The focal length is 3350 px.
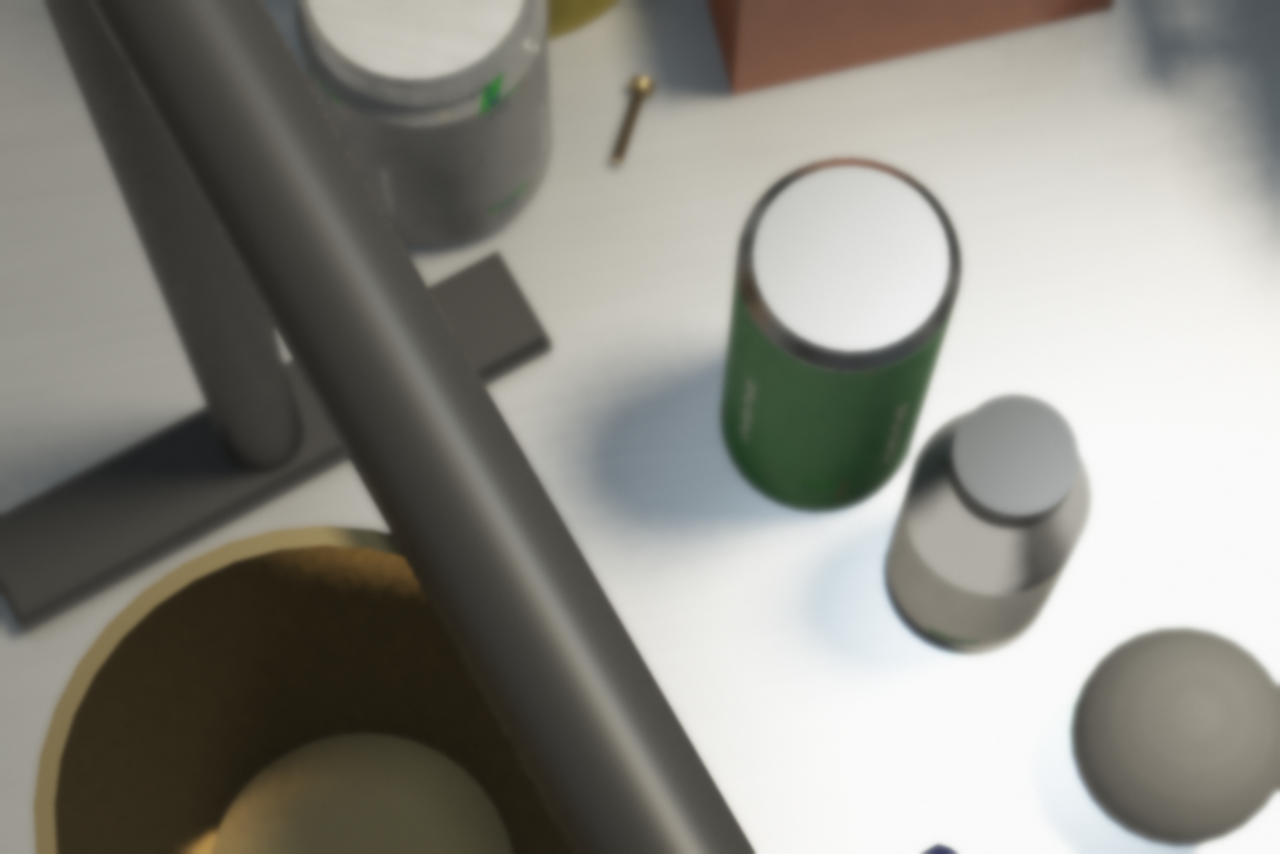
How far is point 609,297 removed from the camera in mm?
915

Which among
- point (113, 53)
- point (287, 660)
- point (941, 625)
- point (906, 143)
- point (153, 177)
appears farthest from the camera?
point (906, 143)

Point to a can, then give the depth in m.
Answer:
[836, 331], 0.771 m

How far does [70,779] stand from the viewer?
0.477 m

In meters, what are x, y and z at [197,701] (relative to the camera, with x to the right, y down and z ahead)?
(-0.068, 0.042, 0.512)

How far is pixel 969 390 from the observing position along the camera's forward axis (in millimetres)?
908

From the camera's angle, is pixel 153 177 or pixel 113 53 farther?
pixel 153 177

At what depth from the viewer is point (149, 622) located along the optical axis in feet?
1.578

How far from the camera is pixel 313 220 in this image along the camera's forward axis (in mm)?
474

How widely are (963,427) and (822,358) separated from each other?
0.128 ft

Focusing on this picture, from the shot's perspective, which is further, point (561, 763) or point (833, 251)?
point (833, 251)

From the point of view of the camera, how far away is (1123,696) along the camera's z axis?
2.732ft

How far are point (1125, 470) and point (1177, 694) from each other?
0.303 feet

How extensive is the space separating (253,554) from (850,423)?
349mm

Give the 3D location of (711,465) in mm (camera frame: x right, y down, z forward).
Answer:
(19, 10, 901)

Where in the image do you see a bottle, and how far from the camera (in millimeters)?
(987,525), 793 millimeters

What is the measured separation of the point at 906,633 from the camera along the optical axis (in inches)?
34.97

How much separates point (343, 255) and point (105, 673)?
0.227 feet

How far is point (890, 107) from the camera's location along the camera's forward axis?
36.67 inches
